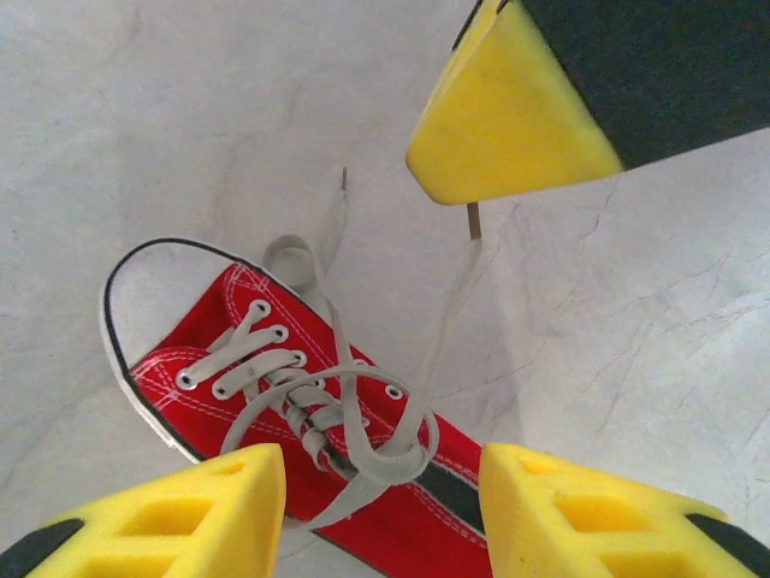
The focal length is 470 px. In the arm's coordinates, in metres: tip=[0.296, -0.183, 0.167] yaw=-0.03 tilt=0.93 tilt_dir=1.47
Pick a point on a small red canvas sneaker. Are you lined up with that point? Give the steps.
Small red canvas sneaker: at (223, 358)
Going straight down, the gripper lands at: (362, 493)
Offset right in the picture ≈ -0.060 m
Offset up in the picture ≈ 0.057 m
Picture right, in the arm's axes = (cos(yaw), sin(yaw)) = (cos(-0.03), sin(-0.03)) = (1.000, -0.030)
Picture up, in the arm's axes = (-sin(yaw), cos(yaw)) = (0.030, 1.000)
Move = offset right × picture right + offset up × picture up = -0.060 × (1.000, -0.030) + 0.057 × (0.030, 1.000) = (-0.058, 0.059) m
New position = tip + move = (0.296, -0.183) + (-0.058, 0.059) = (0.238, -0.124) m
Length of the move = √((-0.058)² + 0.059²) = 0.083 m
Lined up (within 0.02 m)? 0.083 ≥ 0.02, so no
